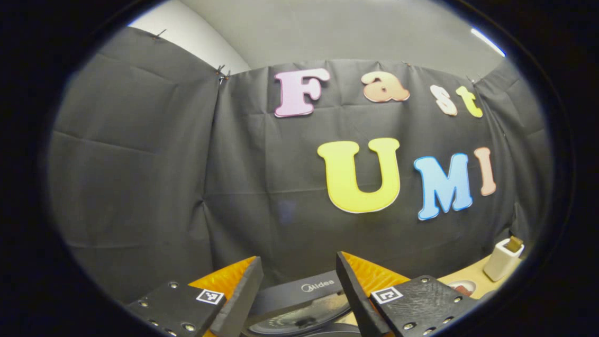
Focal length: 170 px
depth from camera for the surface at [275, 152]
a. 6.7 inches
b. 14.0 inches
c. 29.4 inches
c.
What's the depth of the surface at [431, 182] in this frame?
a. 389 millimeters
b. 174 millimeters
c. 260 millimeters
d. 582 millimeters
d.
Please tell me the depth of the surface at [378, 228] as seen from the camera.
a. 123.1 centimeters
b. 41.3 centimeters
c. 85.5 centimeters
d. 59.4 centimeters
d.
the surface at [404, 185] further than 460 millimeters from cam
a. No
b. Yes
b.
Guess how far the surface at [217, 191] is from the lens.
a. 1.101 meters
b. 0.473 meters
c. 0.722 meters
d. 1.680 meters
c.
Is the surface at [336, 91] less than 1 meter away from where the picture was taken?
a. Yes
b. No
a.
